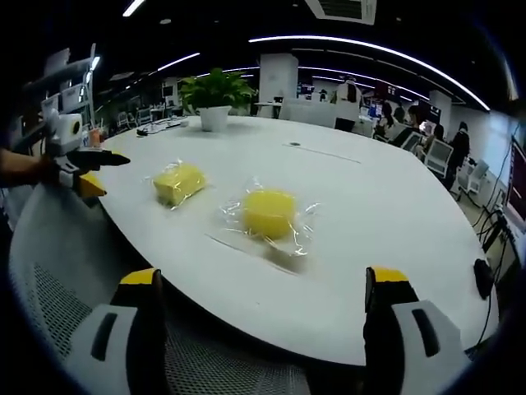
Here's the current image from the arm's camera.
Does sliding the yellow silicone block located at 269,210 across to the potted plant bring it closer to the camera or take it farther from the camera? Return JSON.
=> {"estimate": "farther"}
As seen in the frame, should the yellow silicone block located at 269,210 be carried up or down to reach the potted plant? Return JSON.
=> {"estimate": "up"}
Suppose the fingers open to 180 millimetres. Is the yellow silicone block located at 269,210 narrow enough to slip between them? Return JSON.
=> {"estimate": true}
